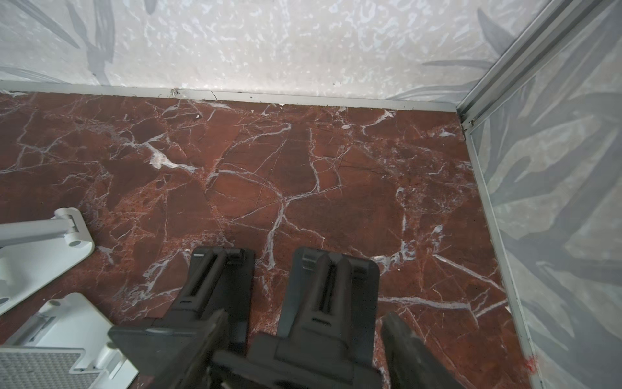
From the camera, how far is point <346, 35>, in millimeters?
288mm
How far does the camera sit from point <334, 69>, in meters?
0.330m
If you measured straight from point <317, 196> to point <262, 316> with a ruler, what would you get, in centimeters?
14.5cm
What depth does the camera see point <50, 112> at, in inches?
12.6in
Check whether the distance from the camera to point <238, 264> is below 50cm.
yes
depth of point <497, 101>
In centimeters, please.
32.9cm
